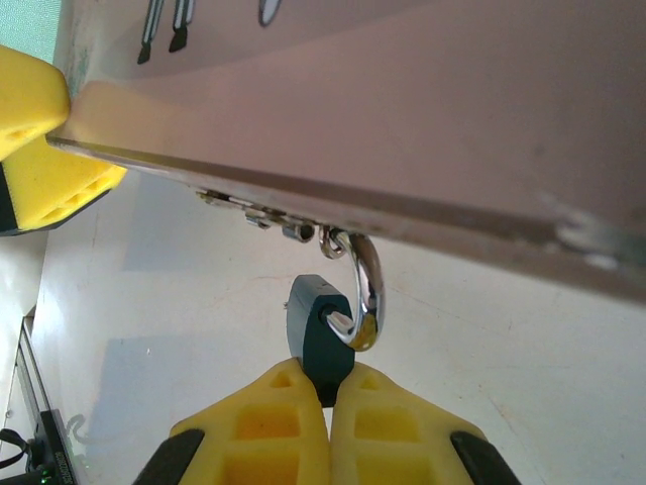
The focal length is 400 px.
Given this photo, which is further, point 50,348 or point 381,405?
point 50,348

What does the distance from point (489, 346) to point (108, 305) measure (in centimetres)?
31.2

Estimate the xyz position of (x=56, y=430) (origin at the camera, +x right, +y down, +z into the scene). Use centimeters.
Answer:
(-27.6, 19.6, 40.8)

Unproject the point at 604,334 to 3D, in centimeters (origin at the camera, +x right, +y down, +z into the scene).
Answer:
(6.3, 2.1, 8.8)

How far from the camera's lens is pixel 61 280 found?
0.453 metres

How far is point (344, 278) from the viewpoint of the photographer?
0.144 meters

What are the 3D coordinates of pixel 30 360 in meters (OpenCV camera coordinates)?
(-0.389, 0.158, 0.526)

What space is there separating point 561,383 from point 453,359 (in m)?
0.027

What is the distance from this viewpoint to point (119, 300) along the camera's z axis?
0.309 m

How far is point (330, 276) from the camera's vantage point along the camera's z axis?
0.149m

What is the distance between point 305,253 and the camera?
16.0 centimetres

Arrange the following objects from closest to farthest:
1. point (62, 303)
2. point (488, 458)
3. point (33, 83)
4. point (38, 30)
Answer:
1. point (488, 458)
2. point (33, 83)
3. point (38, 30)
4. point (62, 303)

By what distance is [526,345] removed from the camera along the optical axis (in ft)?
0.324

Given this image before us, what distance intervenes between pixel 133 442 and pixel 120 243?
0.149 m

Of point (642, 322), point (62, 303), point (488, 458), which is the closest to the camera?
point (488, 458)

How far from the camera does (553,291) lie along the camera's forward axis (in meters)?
0.095

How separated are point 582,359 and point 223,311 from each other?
0.155m

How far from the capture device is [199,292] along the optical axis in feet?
0.720

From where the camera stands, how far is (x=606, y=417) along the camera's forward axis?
0.282 ft

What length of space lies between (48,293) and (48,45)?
0.287 meters

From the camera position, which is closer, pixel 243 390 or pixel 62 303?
pixel 243 390

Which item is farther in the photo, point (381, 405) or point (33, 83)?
point (33, 83)

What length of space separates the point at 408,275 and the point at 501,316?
3.1cm
